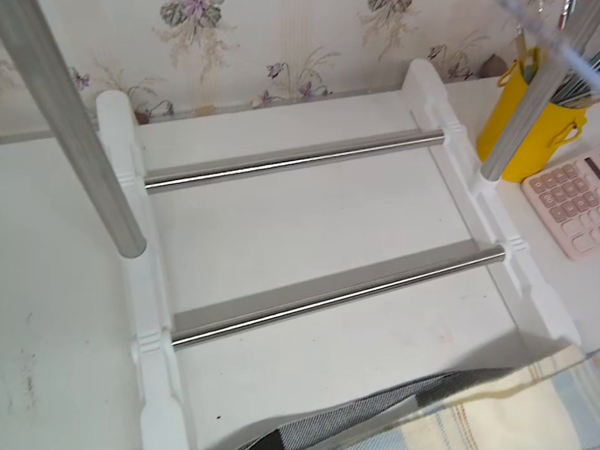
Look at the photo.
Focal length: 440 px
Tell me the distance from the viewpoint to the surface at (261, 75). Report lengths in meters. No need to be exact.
0.57 m
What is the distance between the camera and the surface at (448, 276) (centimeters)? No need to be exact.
46 cm
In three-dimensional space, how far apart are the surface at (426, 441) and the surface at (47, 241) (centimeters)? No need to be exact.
39 cm
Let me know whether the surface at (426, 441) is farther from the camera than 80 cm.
No
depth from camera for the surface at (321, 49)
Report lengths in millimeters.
570 mm
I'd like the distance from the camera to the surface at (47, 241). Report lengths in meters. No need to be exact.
0.45 m
